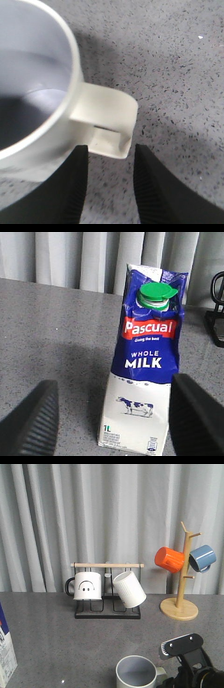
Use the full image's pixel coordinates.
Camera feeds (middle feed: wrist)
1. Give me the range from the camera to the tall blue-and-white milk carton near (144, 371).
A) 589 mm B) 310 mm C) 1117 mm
B
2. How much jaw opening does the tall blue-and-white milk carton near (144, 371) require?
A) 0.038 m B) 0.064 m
B
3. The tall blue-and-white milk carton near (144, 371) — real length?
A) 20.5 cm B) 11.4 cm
A
